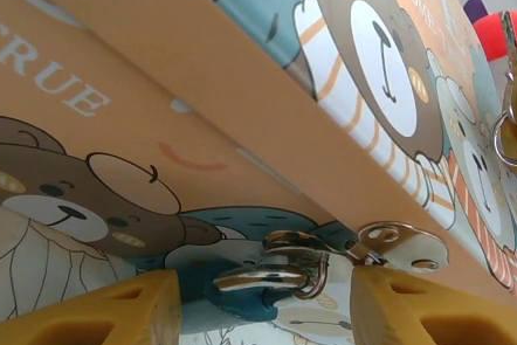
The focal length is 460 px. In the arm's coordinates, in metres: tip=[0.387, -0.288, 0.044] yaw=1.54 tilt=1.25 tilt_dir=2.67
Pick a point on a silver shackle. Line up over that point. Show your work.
Silver shackle: pixel (264, 276)
Spot straight below the gripper: (266, 289)
Error right in the image ≈ -0.004 m
Error up in the image ≈ 0.001 m
Image right, in the arm's axes = (cos(yaw), sin(yaw)) = (cos(1.54), sin(1.54)) = (0.031, 1.000)
Image up, in the arm's axes = (-sin(yaw), cos(yaw)) = (-1.000, 0.031)
Move = error right * image right + error up * image up = -0.004 * (0.031, 1.000) + 0.001 * (-1.000, 0.031) = (-0.001, -0.004) m
New position = tip + move = (0.387, -0.288) + (-0.001, -0.004) = (0.386, -0.292) m
Distance to move = sqrt((-0.001)^2 + (-0.004)^2) = 0.004 m
Lined up already (within 0.02 m)? 0.004 < 0.02, so yes
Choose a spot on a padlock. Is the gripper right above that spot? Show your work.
Padlock: pixel (239, 303)
Spot straight below the gripper: (266, 289)
Error right in the image ≈ 0.000 m
Error up in the image ≈ -0.002 m
Image right, in the arm's axes = (cos(yaw), sin(yaw)) = (cos(1.54), sin(1.54)) = (0.031, 1.000)
Image up, in the arm's axes = (-sin(yaw), cos(yaw)) = (-1.000, 0.031)
Move = error right * image right + error up * image up = 0.000 * (0.031, 1.000) + (-0.002) * (-1.000, 0.031) = (0.002, 0.000) m
New position = tip + move = (0.387, -0.288) + (0.002, 0.000) = (0.389, -0.288) m
Distance to move = sqrt(0.002^2 + 0.000^2) = 0.002 m
Lined up (within 0.02 m)? 0.002 < 0.02, so yes
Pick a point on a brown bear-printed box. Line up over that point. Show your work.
Brown bear-printed box: pixel (122, 13)
Spot straight below the gripper: (266, 289)
Error right in the image ≈ -0.058 m
Error up in the image ≈ 0.013 m
Image right, in the arm's axes = (cos(yaw), sin(yaw)) = (cos(1.54), sin(1.54)) = (0.031, 1.000)
Image up, in the arm's axes = (-sin(yaw), cos(yaw)) = (-1.000, 0.031)
Move = error right * image right + error up * image up = -0.058 * (0.031, 1.000) + 0.013 * (-1.000, 0.031) = (-0.015, -0.058) m
New position = tip + move = (0.387, -0.288) + (-0.015, -0.058) = (0.372, -0.346) m
Distance to move = sqrt((-0.015)^2 + (-0.058)^2) = 0.060 m
Lined up already (within 0.02 m)? 0.060 >= 0.02, so no
